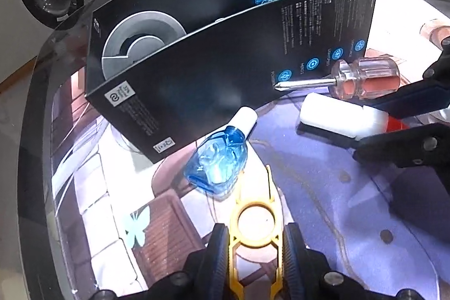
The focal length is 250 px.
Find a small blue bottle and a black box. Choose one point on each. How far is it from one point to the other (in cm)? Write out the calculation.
Small blue bottle: at (217, 161), depth ≈ 13.5 cm
Black box: at (240, 46), depth ≈ 11.7 cm
Gap across the image ≈ 5.9 cm
Depth gap = 13.5 - 11.7 = 1.8 cm
Total distance = √(gap across the image² + depth gap²) = √(5.9² + 1.8²) = 6.2 cm
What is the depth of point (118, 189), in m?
0.155
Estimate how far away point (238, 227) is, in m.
0.133
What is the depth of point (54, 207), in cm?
15.8
